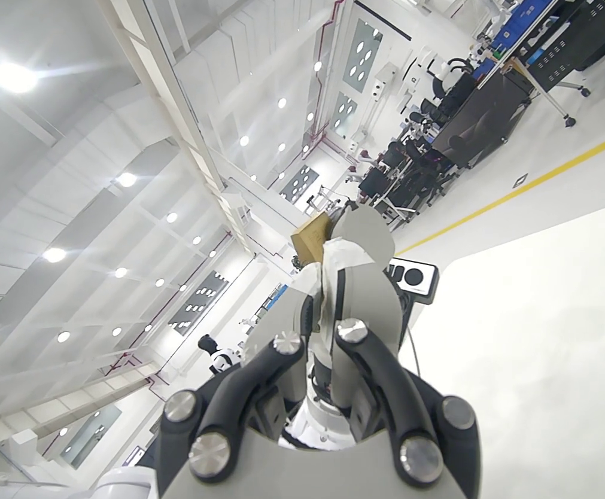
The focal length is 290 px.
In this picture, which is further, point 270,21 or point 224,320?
point 224,320

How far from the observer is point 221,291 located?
705.7cm

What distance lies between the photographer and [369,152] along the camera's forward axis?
7046 millimetres

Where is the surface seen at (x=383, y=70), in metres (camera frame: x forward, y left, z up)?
(5.922, -1.682, 3.719)

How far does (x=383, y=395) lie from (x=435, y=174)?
528.7cm

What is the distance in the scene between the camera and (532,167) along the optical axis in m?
2.479

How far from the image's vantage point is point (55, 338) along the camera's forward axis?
467.5cm

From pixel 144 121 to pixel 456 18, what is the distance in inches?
214.44

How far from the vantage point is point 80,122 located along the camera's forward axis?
303.9 centimetres

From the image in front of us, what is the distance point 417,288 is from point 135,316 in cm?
734.2

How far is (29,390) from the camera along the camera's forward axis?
4621 mm

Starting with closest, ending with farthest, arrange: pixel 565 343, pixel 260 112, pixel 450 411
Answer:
pixel 450 411 < pixel 565 343 < pixel 260 112

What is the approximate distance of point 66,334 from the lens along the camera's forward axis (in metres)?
4.863

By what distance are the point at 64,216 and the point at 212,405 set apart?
4.270 meters

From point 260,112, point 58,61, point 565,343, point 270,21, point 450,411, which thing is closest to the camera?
point 450,411

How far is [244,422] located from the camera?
0.077 m

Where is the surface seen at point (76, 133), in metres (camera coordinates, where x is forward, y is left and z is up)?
(2.978, 2.444, 1.269)

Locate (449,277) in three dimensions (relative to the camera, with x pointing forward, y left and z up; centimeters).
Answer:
(63.9, -33.0, -5.9)

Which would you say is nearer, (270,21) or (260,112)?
(270,21)

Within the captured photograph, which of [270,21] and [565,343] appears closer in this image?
[565,343]

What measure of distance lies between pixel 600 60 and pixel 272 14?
3.846 m

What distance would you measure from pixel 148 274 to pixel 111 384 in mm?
2739

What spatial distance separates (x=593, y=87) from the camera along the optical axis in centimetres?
221.7
